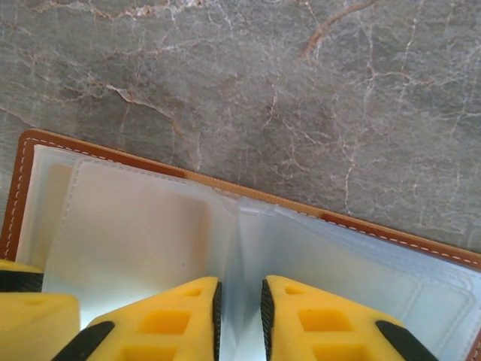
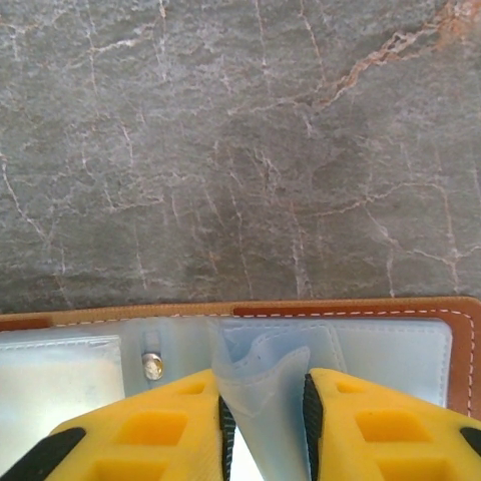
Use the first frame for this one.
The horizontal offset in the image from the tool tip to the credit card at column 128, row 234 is 37mm to the left.
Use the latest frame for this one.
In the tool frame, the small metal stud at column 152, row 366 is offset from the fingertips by 27mm to the left, 7mm up and 2mm back.
